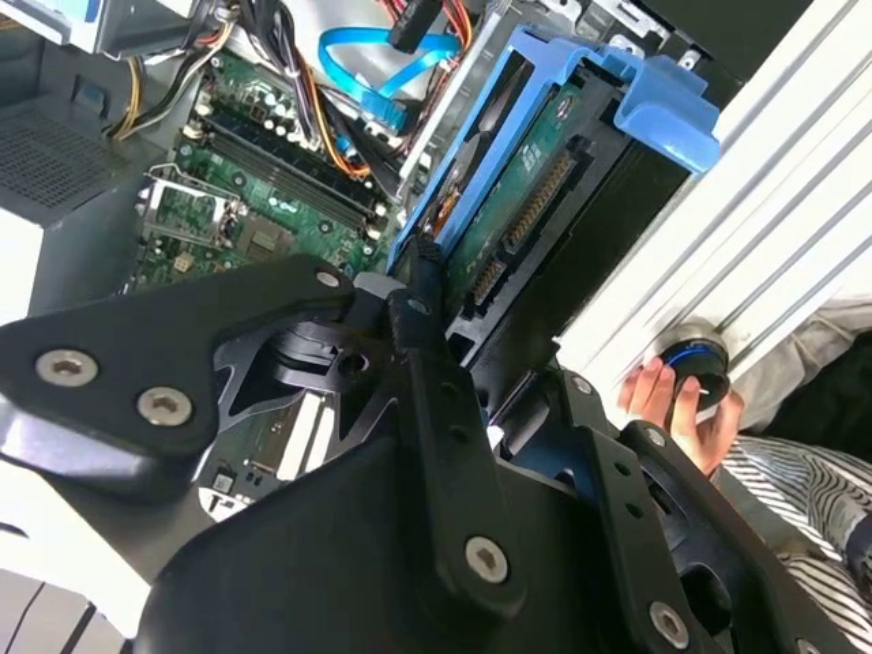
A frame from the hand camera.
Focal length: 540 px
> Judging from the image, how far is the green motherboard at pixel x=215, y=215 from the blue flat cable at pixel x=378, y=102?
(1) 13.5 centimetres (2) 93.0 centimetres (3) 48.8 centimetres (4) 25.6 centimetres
(4)
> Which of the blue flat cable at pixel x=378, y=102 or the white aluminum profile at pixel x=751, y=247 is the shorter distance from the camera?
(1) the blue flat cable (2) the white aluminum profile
(1)
